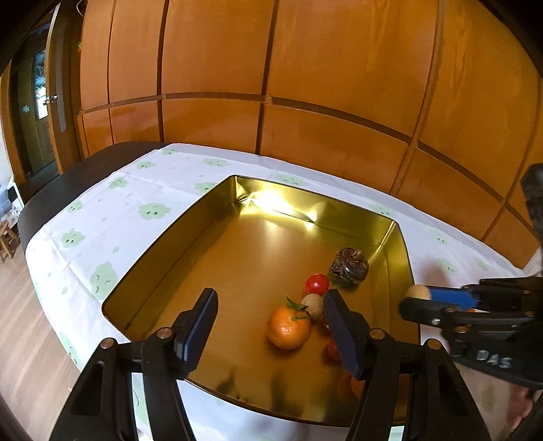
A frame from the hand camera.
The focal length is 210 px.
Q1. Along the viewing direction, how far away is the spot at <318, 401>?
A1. Around 14.2 cm

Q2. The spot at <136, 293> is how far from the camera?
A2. Around 17.6 cm

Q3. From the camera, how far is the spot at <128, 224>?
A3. Around 28.8 cm

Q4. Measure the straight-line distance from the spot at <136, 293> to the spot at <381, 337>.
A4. Around 21.1 cm

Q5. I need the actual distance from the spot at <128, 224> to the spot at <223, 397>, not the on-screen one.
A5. Around 30.0 cm

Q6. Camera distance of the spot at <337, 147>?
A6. Around 46.6 cm

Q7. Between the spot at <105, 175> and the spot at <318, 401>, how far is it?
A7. Around 63.1 cm

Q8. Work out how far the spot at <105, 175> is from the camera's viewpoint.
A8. Around 41.2 cm

